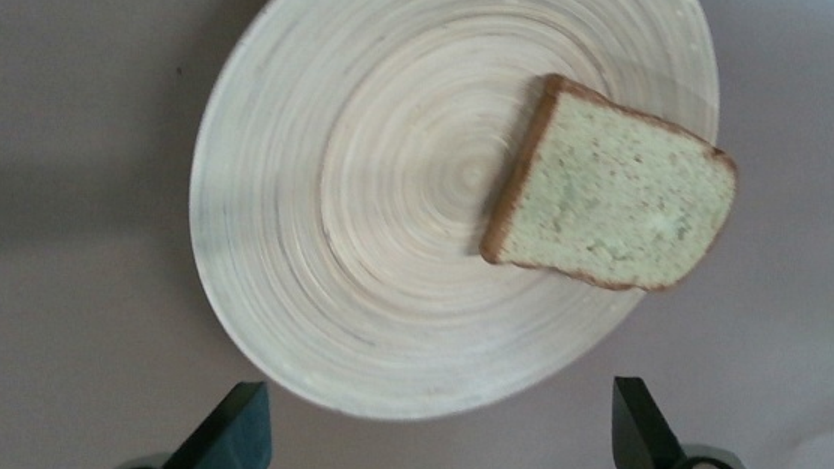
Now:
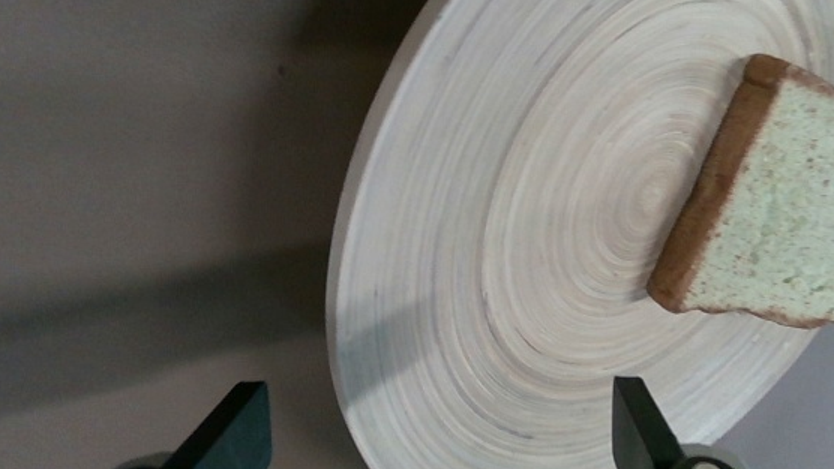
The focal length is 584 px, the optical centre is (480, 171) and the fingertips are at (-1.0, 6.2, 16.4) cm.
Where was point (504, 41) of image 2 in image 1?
[310, 57]
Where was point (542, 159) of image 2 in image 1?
[365, 138]
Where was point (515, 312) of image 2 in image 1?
[355, 246]
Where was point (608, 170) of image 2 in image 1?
[427, 151]
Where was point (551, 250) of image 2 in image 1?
[383, 206]
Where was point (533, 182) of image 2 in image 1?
[360, 154]
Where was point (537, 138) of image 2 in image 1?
[358, 124]
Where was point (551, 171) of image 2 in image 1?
[375, 147]
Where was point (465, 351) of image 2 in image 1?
[310, 268]
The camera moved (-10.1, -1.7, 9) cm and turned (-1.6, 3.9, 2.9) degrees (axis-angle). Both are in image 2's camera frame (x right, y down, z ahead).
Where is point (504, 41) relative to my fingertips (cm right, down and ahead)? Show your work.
Match in image 1: (310, 57)
Lens distortion: small
Corrected for the turn = (310, 57) rotated by (1.6, -3.9, -2.9) degrees = (259, 47)
Shift in x = 259 - 504 = -245 px
Pixels from centre = 259 - 480 = -221 px
Depth = (focal length * move right - pixels from centre * move ahead) / shift = (584 * (-10.1) - (-221) * 9) / (-245) = (-5898.4 - (-1989)) / (-245) = -3909.4 / (-245) = 16.0 cm
Right of the camera = (x - centre x) * depth / focal length = (504 - 480) * 16.0 / 584 = 0.7 cm
Down from the camera = (y - centre y) * depth / focal length = (41 - 171) * 16.0 / 584 = -3.6 cm
Offset = (right, down, depth) - fingertips = (0.7, -3.6, 16.0) - (-1.0, 6.2, 16.4) = (1.7, -9.8, -0.4) cm
Between the fingers? no
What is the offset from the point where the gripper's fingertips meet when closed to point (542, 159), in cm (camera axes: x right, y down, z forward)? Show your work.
Match in image 1: (365, 138)
Lens distortion: small
Corrected for the turn = (365, 138) rotated by (1.6, -3.9, -2.9) degrees = (321, 128)
Shift in x = 321 - 542 = -221 px
Pixels from centre = 321 - 480 = -159 px
Depth = (focal length * move right - pixels from centre * move ahead) / shift = (584 * (-10.1) - (-159) * 9) / (-221) = (-5898.4 - (-1431)) / (-221) = -4467.4 / (-221) = 20.2 cm
Right of the camera = (x - centre x) * depth / focal length = (542 - 480) * 20.2 / 584 = 2.1 cm
Down from the camera = (y - centre y) * depth / focal length = (159 - 171) * 20.2 / 584 = -0.4 cm
Offset = (right, down, depth) - fingertips = (2.1, -0.4, 20.2) - (-1.0, 6.2, 16.4) = (3.1, -6.6, 3.8) cm
Between the fingers? no
